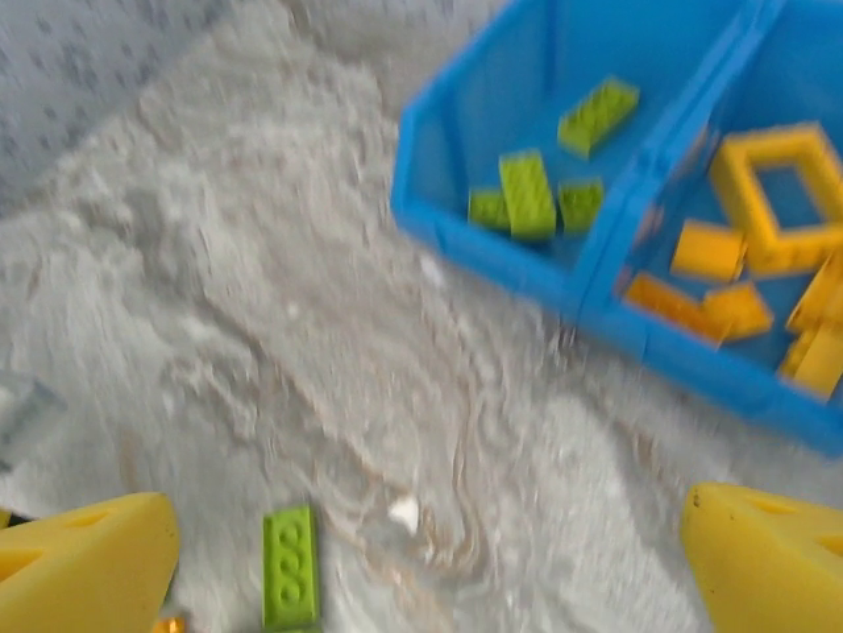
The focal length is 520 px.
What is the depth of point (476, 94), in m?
0.368
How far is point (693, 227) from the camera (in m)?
0.360
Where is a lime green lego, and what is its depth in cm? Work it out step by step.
Pixel: (598, 115)
Opposite edges: (566, 146), (627, 85)
Size in the image = sqrt((627 - 566)^2 + (146 - 85)^2) = 86 px
Real size ≈ 7.3 cm
Depth = focal length * real size / size in the image = 520 * 7.3 / 86 = 44.1 cm
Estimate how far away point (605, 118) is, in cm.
41.7
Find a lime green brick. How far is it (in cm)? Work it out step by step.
Pixel: (528, 197)
Opposite edges: (504, 201), (551, 192)
Size in the image = sqrt((551 - 504)^2 + (201 - 192)^2) = 48 px
Real size ≈ 3.4 cm
Depth = focal length * real size / size in the image = 520 * 3.4 / 48 = 36.8 cm
